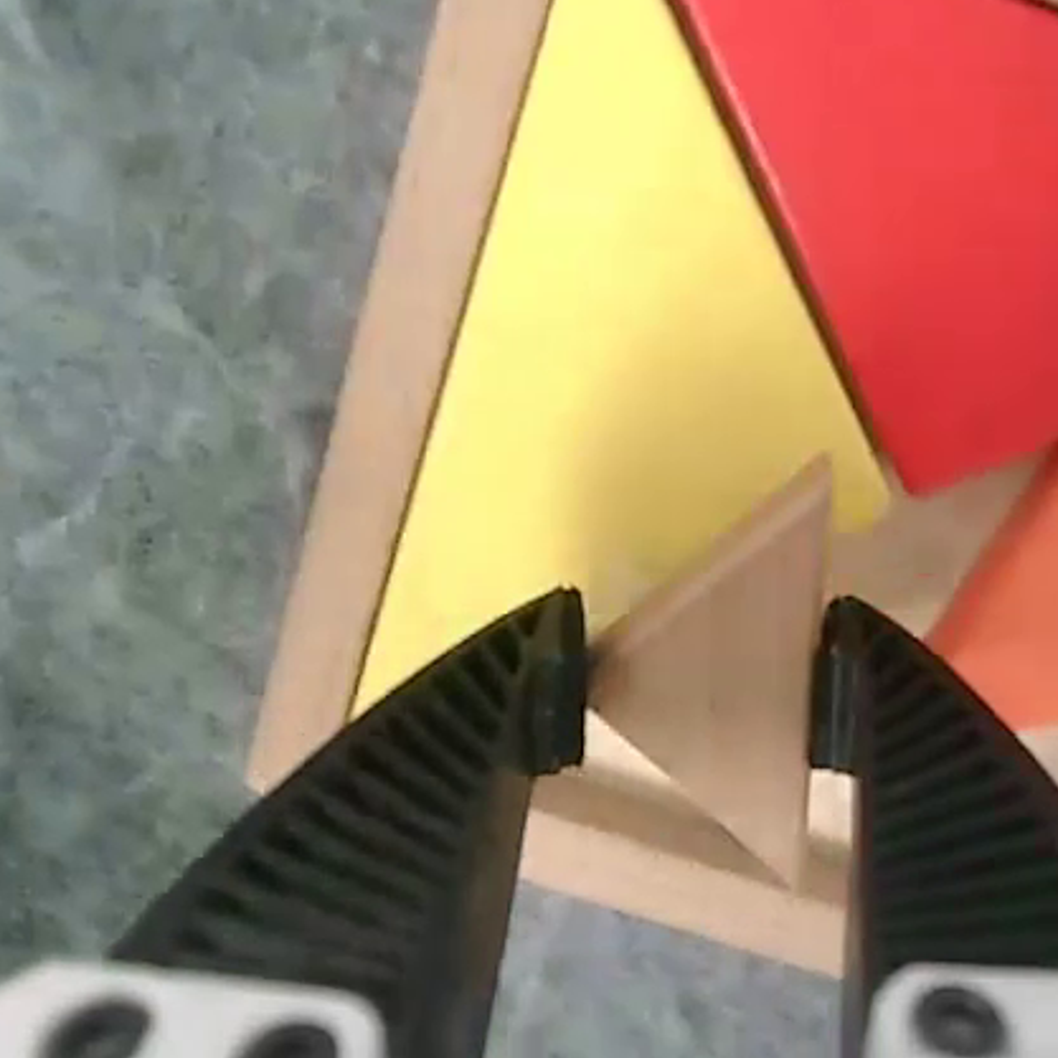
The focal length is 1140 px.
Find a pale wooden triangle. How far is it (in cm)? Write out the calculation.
Pixel: (734, 709)
Opposite edges: (595, 656), (810, 673)
Size in pixels = √((810 − 595)² + (673 − 656)²) = 216 px
Real size ≈ 2.3 cm
Distance from the camera = focal length × real size ÷ size in pixels = 1140 × 2.3 ÷ 216 = 12.1 cm
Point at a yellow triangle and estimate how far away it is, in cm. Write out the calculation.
Pixel: (597, 404)
Opposite edges: (470, 291), (848, 400)
Size in pixels = √((848 − 470)² + (400 − 291)²) = 393 px
Real size ≈ 4.5 cm
Distance from the camera = focal length × real size ÷ size in pixels = 1140 × 4.5 ÷ 393 = 13.1 cm
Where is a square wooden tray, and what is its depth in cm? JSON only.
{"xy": [404, 351], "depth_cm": 13.3}
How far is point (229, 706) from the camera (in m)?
0.151
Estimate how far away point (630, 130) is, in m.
0.123
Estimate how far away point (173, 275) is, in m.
0.136
